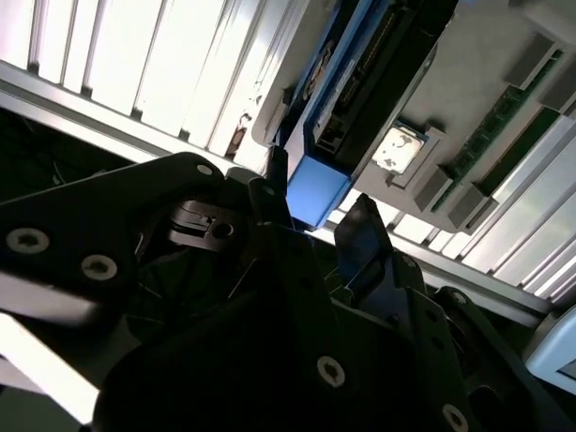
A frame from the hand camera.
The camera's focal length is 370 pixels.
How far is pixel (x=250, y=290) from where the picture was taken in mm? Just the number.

86

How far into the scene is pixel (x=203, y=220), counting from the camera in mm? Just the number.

104

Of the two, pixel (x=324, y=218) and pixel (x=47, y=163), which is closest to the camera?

pixel (x=324, y=218)

